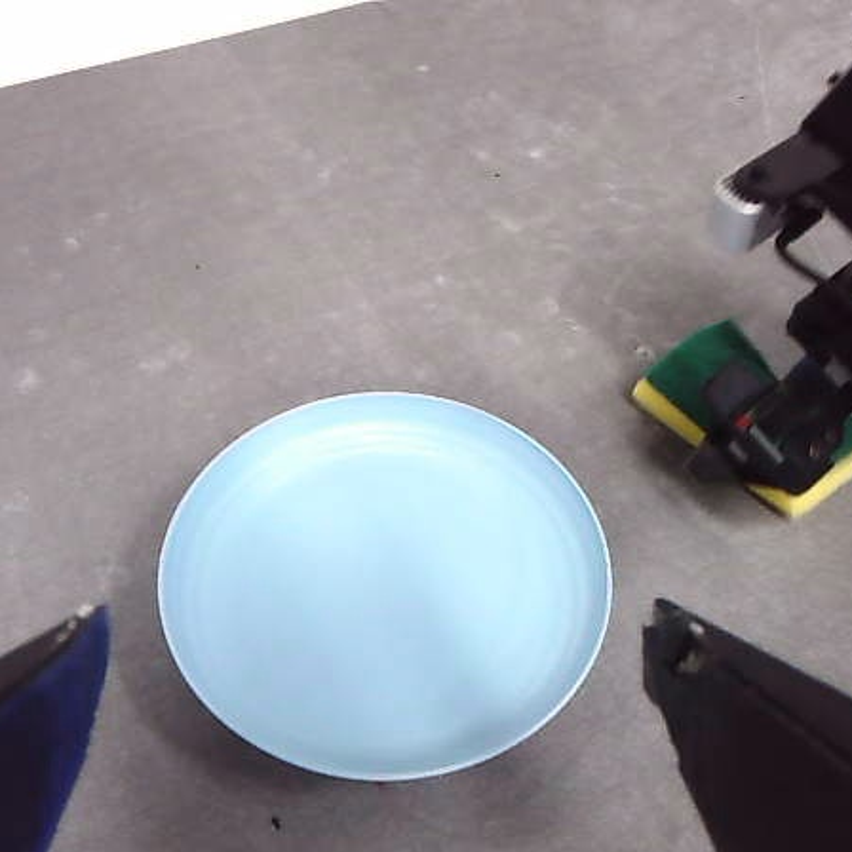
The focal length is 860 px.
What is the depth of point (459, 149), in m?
0.643
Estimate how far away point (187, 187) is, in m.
0.612
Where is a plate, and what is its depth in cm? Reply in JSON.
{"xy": [383, 580], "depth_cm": 40.1}
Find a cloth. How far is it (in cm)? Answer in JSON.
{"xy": [725, 367], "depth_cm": 40.4}
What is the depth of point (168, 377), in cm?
49.2
